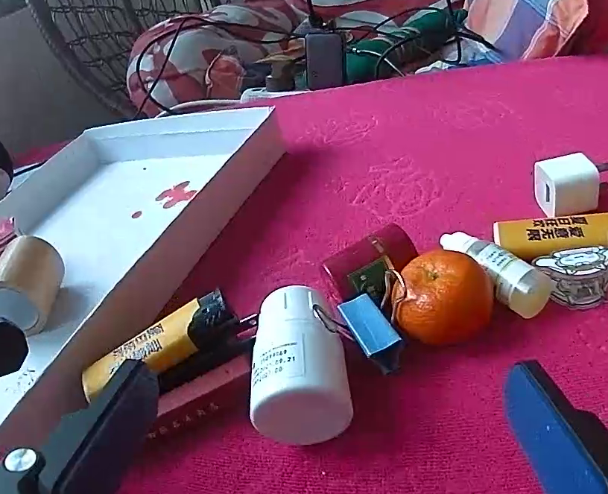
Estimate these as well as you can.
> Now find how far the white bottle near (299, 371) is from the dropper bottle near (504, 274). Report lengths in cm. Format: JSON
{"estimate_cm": 9.4}
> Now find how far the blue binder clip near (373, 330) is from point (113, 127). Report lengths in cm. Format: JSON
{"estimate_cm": 37.1}
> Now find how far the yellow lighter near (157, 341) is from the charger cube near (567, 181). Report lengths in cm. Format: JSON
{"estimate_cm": 20.7}
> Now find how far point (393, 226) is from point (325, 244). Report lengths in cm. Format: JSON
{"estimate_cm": 5.9}
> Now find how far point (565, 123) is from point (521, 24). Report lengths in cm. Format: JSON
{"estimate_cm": 19.8}
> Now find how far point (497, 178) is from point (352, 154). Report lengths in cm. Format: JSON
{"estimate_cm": 11.2}
